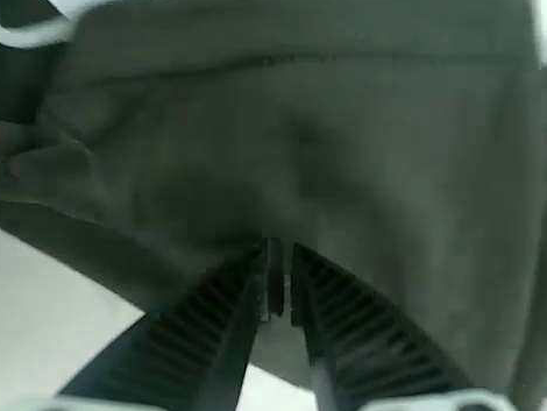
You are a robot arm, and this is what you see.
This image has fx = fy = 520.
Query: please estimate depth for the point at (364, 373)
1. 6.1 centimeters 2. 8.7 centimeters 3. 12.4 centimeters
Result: 2
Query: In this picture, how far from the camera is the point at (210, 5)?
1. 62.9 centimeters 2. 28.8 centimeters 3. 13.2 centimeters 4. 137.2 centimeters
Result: 3
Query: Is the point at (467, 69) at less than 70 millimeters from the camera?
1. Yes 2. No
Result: 2
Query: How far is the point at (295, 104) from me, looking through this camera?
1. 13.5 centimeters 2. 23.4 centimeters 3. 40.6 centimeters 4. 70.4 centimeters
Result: 1
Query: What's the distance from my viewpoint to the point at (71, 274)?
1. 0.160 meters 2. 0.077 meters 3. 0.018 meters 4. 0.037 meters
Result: 1
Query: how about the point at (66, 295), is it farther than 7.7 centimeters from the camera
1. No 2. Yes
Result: 2
